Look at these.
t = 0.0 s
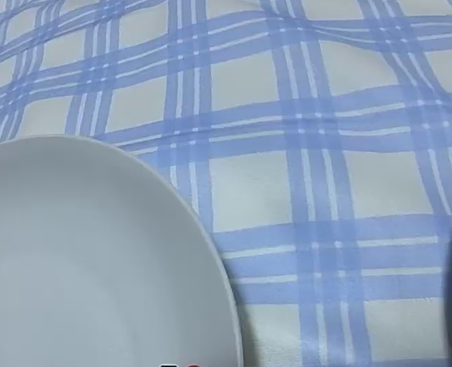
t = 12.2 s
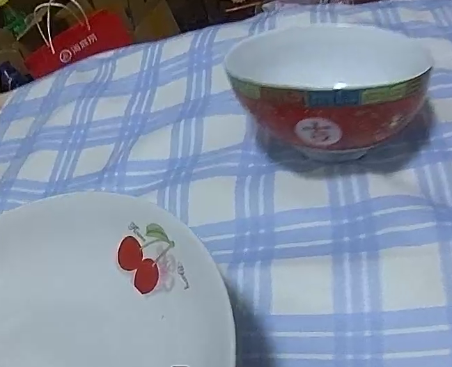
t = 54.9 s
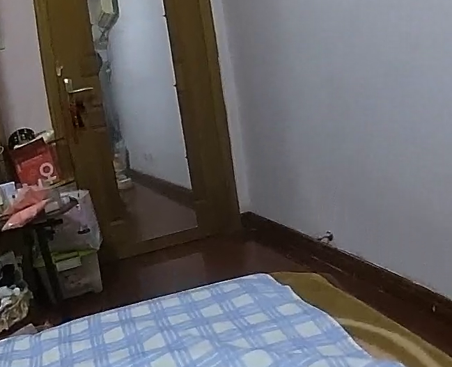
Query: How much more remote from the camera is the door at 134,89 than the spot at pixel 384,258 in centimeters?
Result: 71.6 cm
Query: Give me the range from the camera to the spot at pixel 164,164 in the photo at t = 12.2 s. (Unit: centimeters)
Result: 27.5 cm
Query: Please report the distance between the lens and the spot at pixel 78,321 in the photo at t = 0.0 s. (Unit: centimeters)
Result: 14.3 cm
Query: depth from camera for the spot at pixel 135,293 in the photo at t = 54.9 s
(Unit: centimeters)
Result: 178.8 cm
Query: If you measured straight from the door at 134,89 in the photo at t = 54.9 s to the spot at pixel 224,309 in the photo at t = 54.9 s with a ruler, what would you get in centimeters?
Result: 179.5 cm
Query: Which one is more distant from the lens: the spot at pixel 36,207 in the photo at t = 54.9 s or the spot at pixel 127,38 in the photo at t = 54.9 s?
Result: the spot at pixel 127,38 in the photo at t = 54.9 s
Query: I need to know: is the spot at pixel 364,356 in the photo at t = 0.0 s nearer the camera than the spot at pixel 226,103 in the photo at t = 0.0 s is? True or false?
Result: true
